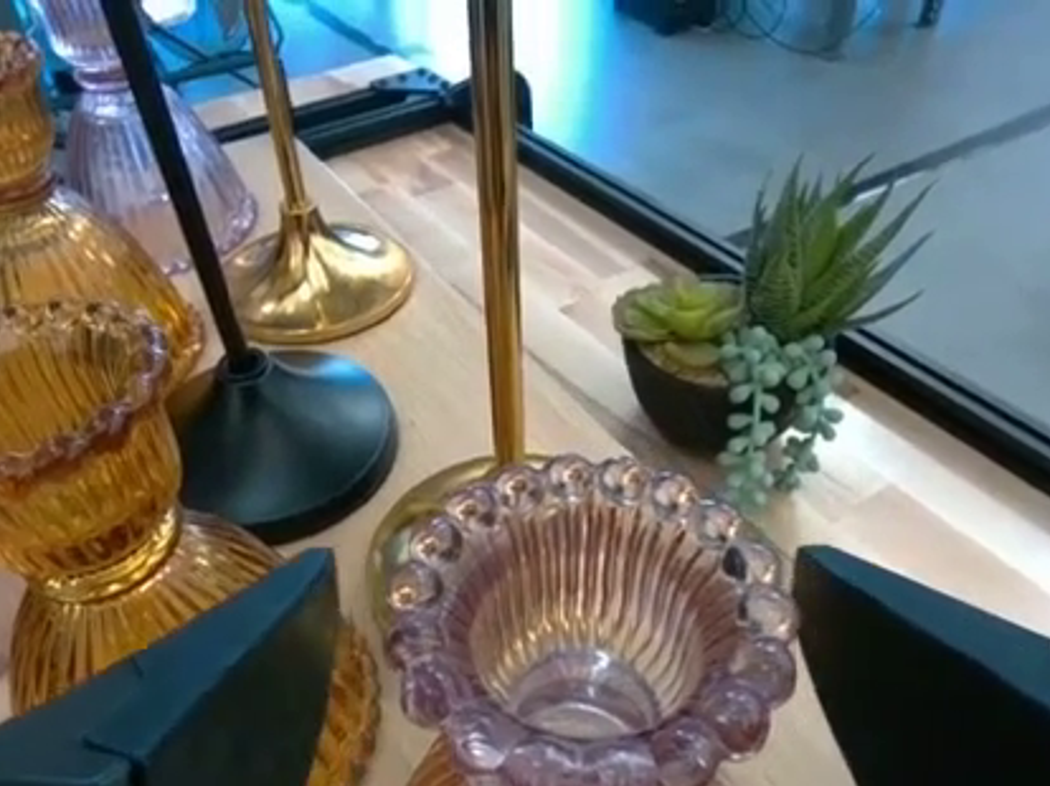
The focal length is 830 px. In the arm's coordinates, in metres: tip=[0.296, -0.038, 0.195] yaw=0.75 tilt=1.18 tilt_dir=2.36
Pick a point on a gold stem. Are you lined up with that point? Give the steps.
Gold stem: at (498, 140)
Where the gripper would land if lowered straight down: (588, 590)
Offset right in the image ≈ -0.008 m
Offset up in the image ≈ 0.051 m
Image right, in the arm's axes = (cos(yaw), sin(yaw)) = (cos(0.75), sin(0.75)) = (0.732, 0.682)
Image up, in the arm's axes = (-sin(yaw), cos(yaw)) = (-0.682, 0.732)
Move = offset right · image right + offset up · image up = -0.008 · (0.732, 0.682) + 0.051 · (-0.682, 0.732) = (-0.041, 0.032) m
Goal = tip + move = (0.296, -0.038) + (-0.041, 0.032) = (0.255, -0.006) m
Distance to move = √((-0.041)² + 0.032²) = 0.052 m
Lined up (within 0.02 m)? 0.052 ≥ 0.02, so no
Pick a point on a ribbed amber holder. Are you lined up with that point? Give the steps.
Ribbed amber holder: at (8, 429)
Where the gripper would land if lowered straight down: (588, 590)
Offset right in the image ≈ -0.077 m
Offset up in the image ≈ 0.017 m
Image right, in the arm's axes = (cos(yaw), sin(yaw)) = (cos(0.75), sin(0.75)) = (0.732, 0.682)
Image up, in the arm's axes = (-sin(yaw), cos(yaw)) = (-0.682, 0.732)
Move = offset right · image right + offset up · image up = -0.077 · (0.732, 0.682) + 0.017 · (-0.682, 0.732) = (-0.068, -0.040) m
Goal = tip + move = (0.296, -0.038) + (-0.068, -0.040) = (0.228, -0.078) m
Distance to move = √((-0.068)² + (-0.040)²) = 0.079 m
Lined up (within 0.02 m)? 0.079 ≥ 0.02, so no
